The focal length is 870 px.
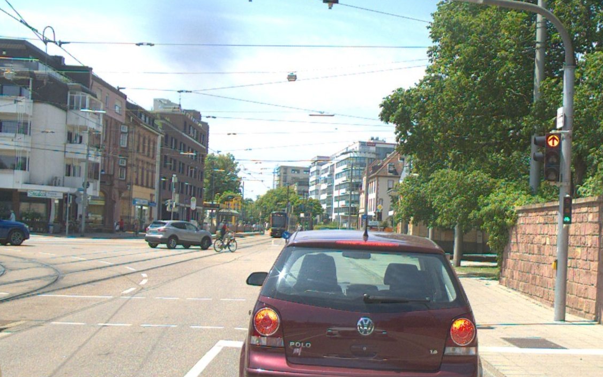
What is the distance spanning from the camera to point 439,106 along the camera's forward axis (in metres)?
26.2

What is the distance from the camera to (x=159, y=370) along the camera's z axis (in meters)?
8.83

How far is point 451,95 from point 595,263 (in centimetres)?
1126

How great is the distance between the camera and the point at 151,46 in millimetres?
21631

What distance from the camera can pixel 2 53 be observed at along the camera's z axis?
247ft

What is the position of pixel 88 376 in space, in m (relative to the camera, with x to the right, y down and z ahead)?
(-2.05, 1.73, 8.43)

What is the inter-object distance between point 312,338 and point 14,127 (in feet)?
234

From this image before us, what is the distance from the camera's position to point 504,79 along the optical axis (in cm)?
2376

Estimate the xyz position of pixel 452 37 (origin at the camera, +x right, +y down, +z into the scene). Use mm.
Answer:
(4325, -4118, 24672)

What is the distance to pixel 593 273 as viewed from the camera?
15132mm

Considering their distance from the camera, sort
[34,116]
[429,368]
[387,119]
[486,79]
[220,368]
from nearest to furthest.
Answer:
[429,368] → [220,368] → [486,79] → [387,119] → [34,116]

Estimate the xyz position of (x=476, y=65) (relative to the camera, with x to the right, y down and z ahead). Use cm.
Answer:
(498, -335, 2456)

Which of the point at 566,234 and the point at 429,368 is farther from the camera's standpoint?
the point at 566,234

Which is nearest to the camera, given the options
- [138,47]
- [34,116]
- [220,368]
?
[220,368]

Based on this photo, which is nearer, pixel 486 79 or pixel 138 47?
pixel 138 47

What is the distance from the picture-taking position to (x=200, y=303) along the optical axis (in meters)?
16.2

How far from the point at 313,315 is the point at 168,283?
17.1m

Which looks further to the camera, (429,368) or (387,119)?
(387,119)

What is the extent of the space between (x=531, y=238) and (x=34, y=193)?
57512 mm

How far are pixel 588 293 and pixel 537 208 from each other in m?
4.27

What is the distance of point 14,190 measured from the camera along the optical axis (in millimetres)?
71919

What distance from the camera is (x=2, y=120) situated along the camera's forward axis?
72.2m

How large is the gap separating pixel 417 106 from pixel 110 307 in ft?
45.5
